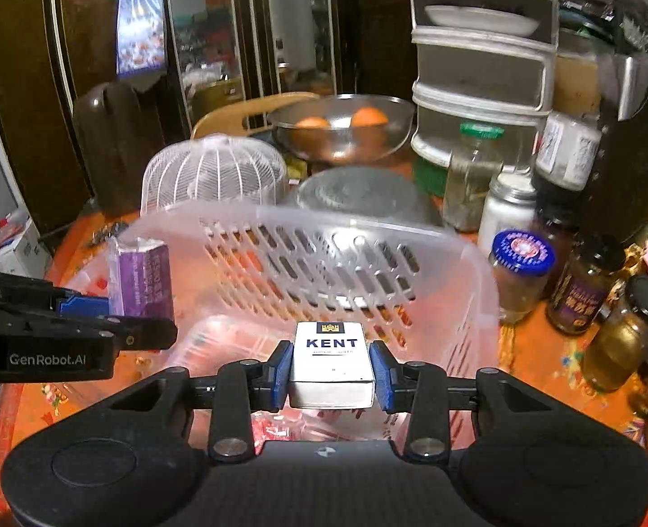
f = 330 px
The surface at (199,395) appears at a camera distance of 0.085 m.
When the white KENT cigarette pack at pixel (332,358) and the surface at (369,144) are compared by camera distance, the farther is the surface at (369,144).
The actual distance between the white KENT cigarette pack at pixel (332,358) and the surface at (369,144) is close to 0.548 m.
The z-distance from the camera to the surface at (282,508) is 0.041 m.
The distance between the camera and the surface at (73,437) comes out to 0.046 m.
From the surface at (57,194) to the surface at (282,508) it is 1.347 m.
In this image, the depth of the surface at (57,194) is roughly 0.923 m.
